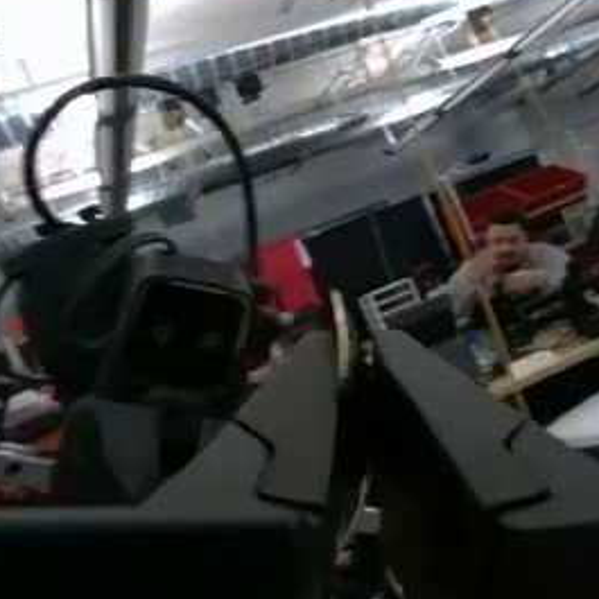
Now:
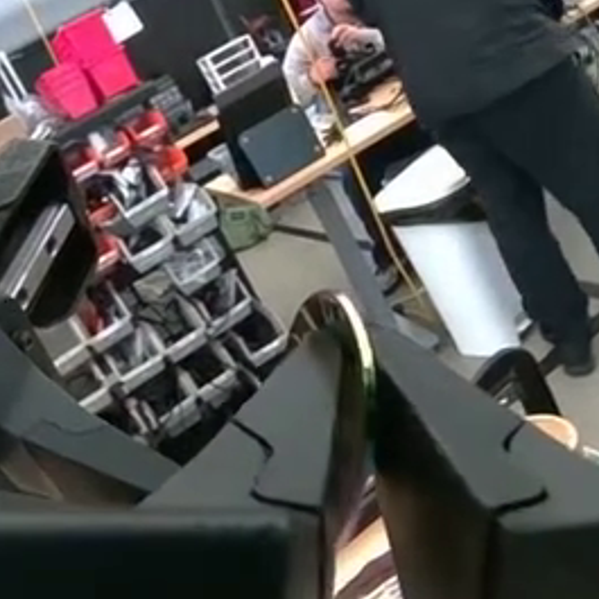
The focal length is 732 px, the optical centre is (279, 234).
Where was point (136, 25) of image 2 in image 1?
[305, 262]
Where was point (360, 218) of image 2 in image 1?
hidden
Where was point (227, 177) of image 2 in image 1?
hidden
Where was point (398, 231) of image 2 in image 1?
hidden
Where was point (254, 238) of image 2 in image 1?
hidden
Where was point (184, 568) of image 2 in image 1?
on the gripper
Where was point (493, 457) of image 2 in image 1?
on the gripper
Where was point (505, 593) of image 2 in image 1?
on the gripper
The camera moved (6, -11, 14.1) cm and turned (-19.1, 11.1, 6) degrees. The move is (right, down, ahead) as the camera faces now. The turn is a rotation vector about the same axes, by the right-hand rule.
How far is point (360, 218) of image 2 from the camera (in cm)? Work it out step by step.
Same point in image 1: hidden, so can't triangulate
Depth: about 272.5 cm
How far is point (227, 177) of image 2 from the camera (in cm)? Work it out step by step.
Same point in image 1: hidden, so can't triangulate
Depth: about 251.6 cm
